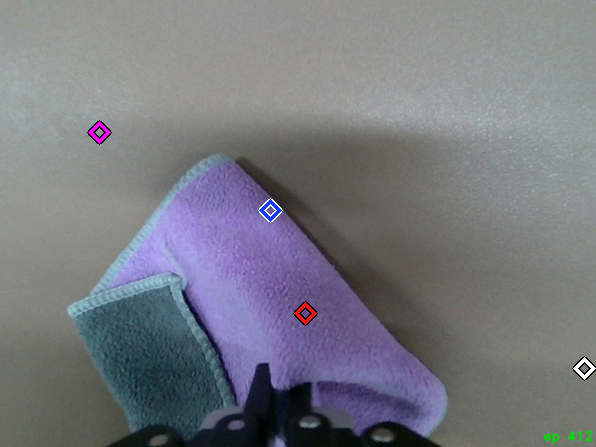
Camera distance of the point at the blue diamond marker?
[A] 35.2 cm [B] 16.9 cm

[B] 16.9 cm

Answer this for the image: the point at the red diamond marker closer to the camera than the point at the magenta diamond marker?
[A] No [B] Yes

[B] Yes

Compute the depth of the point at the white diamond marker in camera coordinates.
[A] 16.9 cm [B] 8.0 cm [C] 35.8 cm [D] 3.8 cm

[A] 16.9 cm

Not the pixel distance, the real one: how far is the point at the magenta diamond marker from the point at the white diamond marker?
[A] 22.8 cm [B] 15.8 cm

[A] 22.8 cm

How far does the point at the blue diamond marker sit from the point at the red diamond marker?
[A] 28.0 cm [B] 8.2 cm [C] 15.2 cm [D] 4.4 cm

[D] 4.4 cm

